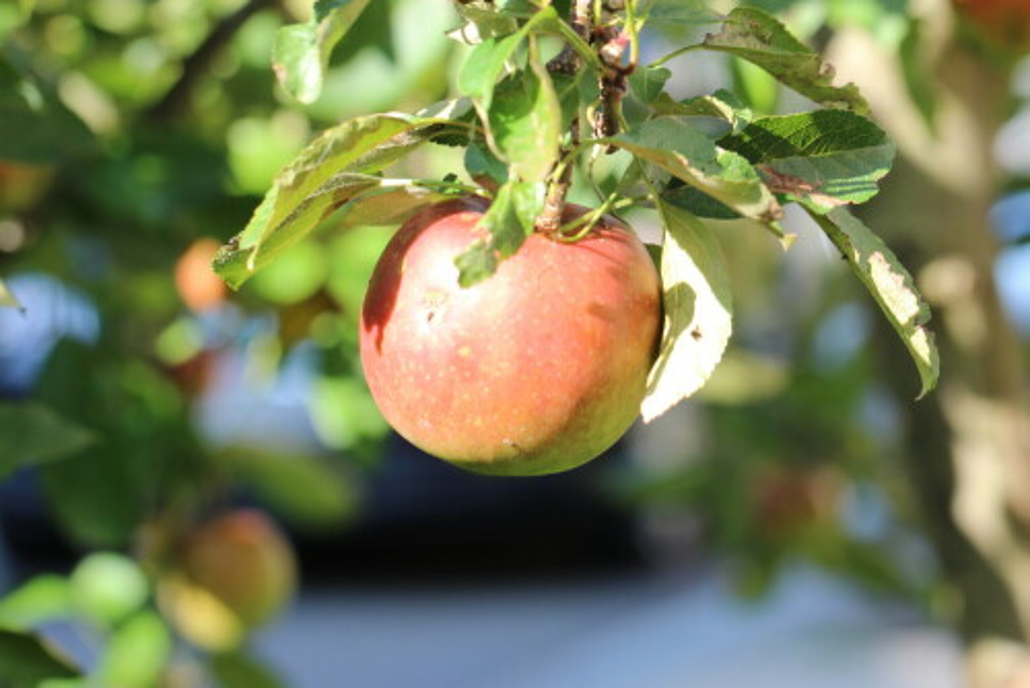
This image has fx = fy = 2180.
The apple seen at (511,342) appears at a camera distance of 19.6in.
Relative to the camera, the yellowing leaf seen at (886,287) sits at a depth of 19.3in.
Relative to the camera, the spot at (742,23) sits at a depth of 19.9in.
The camera's distance to the sunlit leaf seen at (324,186) comes out to 19.8in.
The camera sees the spot at (402,396) at a depth of 20.1in.
Between the spot at (1,120) and the spot at (806,188), the one closer to the camera is the spot at (806,188).
The actual distance between the apple seen at (511,342) and the sunlit leaf seen at (324,186) is close to 2.2in.
The yellowing leaf seen at (886,287) lies at a distance from the spot at (1,120) of about 12.8in.
